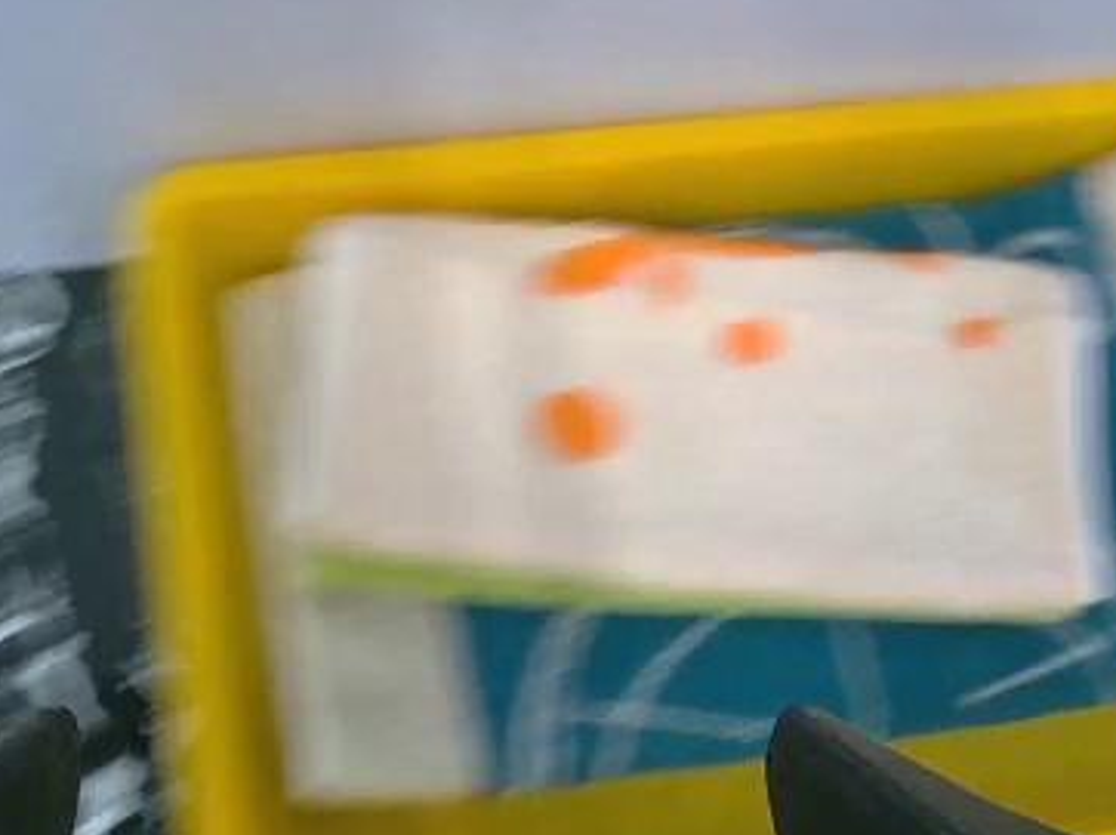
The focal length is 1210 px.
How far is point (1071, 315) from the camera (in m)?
0.387
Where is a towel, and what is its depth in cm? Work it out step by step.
Pixel: (596, 417)
Edges: (301, 403), (1099, 442)
Size in the image = sqrt((1099 - 301)**2 + (442 - 403)**2) = 799 px
Actual size ~ 24.7 cm
Distance from the camera = focal length * actual size / size in the image = 1210 * 24.7 / 799 = 37.4 cm
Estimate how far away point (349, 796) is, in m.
0.364
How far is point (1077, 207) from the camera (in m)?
0.406
